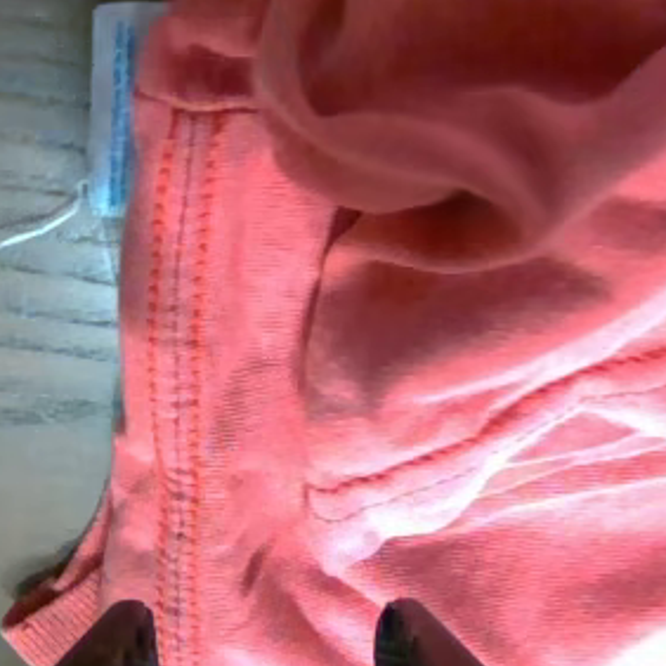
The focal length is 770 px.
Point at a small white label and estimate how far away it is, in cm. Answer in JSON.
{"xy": [123, 20], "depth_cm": 10.6}
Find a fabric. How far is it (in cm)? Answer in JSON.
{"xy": [570, 272], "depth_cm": 10.3}
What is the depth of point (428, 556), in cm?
14.2
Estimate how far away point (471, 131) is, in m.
0.098
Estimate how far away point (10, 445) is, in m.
0.146
